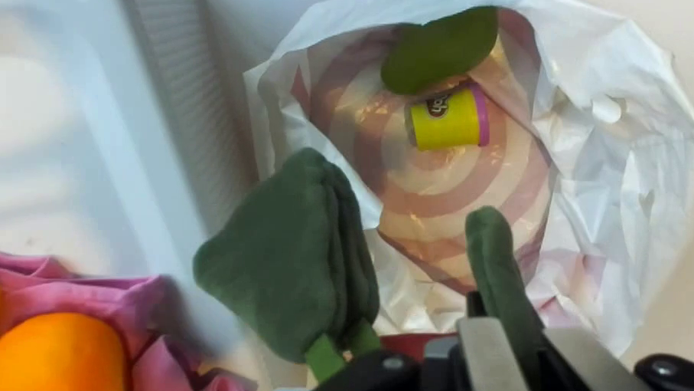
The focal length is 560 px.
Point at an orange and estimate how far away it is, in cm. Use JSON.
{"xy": [57, 390], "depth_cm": 26.0}
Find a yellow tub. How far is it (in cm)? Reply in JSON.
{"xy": [447, 118], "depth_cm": 42.3}
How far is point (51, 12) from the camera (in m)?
0.26
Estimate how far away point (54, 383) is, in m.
0.26
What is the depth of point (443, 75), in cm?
41.7
